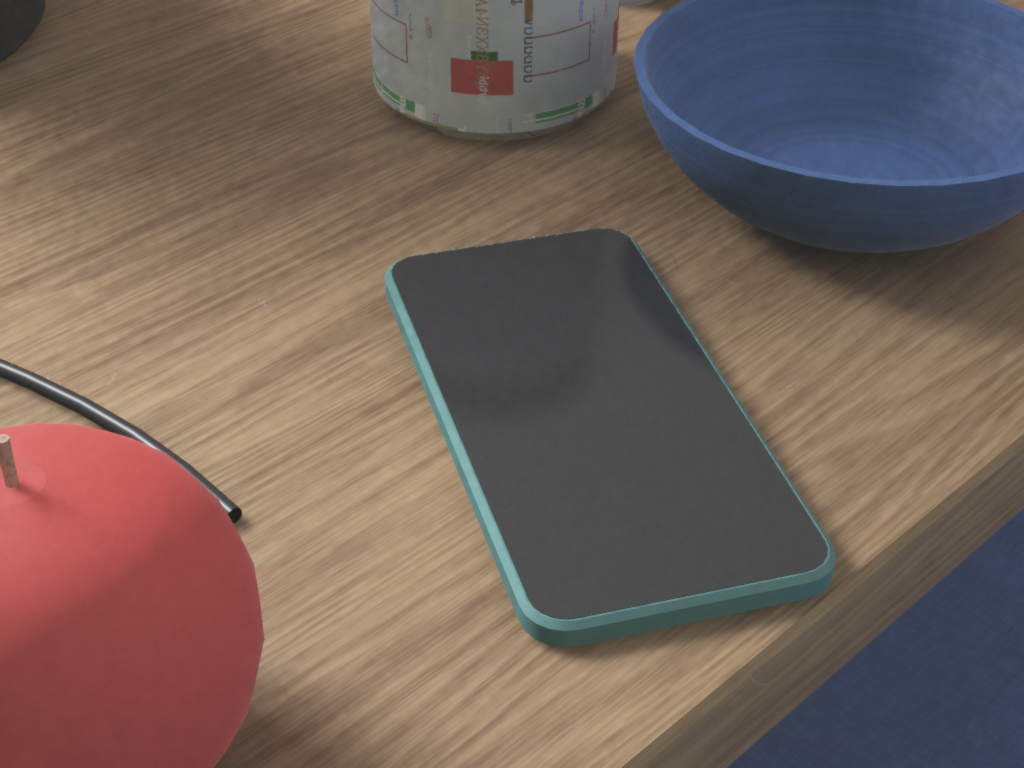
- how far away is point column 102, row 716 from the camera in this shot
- around 29.1 centimeters
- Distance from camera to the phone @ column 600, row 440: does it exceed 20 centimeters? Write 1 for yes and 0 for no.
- 1
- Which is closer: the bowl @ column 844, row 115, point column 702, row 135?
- point column 702, row 135
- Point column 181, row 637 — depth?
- around 30.0 centimeters
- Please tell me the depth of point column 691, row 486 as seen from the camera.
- around 40.8 centimeters
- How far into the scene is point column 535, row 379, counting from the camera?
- around 44.2 centimeters
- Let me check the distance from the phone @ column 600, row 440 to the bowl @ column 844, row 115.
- around 19.4 centimeters
